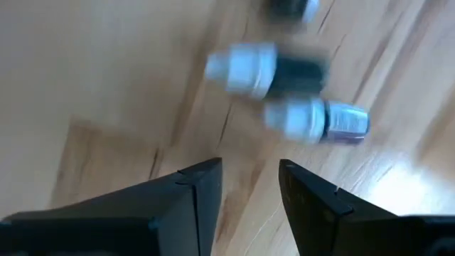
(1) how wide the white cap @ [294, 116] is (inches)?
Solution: 0.7 inches
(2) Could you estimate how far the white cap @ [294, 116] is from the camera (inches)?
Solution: 3.8 inches
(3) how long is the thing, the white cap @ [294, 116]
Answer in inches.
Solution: 1.0 inches
